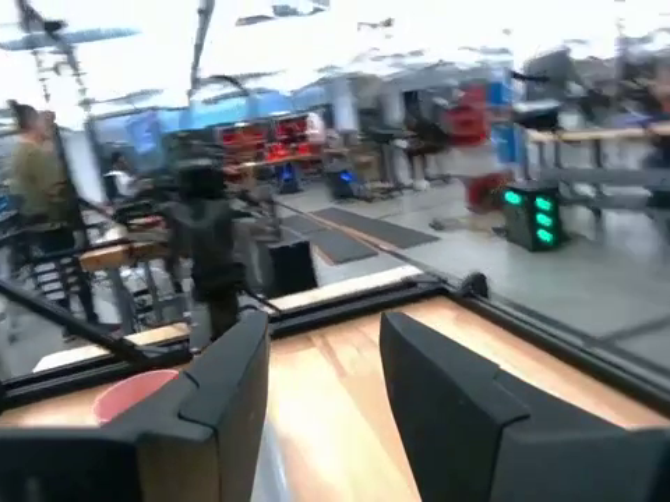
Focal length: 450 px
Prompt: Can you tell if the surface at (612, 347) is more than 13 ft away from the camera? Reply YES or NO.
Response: NO

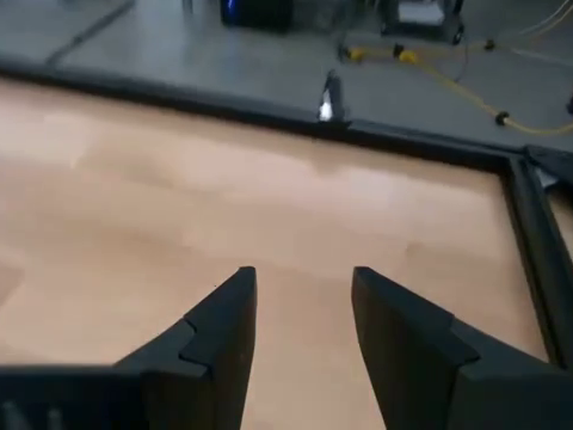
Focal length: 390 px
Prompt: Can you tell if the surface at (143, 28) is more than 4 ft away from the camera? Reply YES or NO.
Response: YES

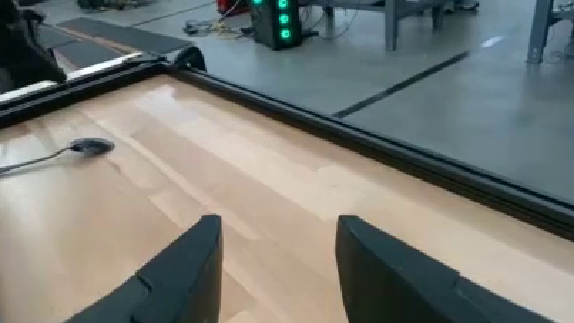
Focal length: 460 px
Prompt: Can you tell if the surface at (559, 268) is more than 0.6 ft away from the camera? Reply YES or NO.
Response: YES

